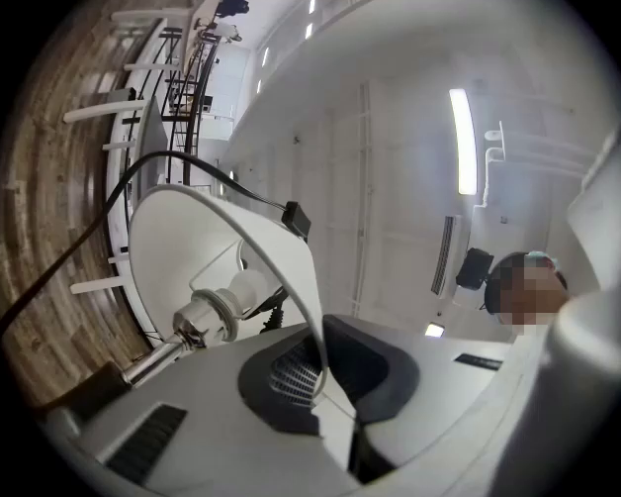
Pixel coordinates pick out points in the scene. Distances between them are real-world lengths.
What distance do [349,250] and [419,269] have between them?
1291 millimetres

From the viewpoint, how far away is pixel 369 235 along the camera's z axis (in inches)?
98.54

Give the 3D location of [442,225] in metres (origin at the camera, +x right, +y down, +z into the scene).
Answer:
(1.854, -0.323, 1.668)

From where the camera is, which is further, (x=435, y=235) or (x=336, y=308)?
(x=336, y=308)

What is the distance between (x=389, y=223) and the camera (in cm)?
221.6

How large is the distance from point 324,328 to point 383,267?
266.9 cm

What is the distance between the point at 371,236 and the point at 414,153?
1491 mm

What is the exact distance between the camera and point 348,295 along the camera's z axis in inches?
119.79

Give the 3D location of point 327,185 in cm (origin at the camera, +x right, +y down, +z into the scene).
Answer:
(35.4, -129.8, 291.7)

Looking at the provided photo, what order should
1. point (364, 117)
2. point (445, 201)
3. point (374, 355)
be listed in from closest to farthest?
point (374, 355) → point (445, 201) → point (364, 117)

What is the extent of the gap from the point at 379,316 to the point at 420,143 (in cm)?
306.2

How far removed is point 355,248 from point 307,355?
279.5cm

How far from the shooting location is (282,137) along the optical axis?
3498 mm

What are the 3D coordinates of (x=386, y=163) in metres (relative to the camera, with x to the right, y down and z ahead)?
(1.202, -1.352, 2.029)

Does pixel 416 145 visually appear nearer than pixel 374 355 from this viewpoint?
No

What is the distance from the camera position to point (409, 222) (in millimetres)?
1988

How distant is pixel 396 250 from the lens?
2223 mm

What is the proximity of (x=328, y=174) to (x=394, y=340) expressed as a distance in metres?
3.204

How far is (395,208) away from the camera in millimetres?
2101

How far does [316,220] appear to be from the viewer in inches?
130.01

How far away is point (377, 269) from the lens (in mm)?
2508

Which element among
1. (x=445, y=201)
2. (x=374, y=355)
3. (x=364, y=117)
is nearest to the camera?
(x=374, y=355)

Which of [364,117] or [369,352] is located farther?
[364,117]
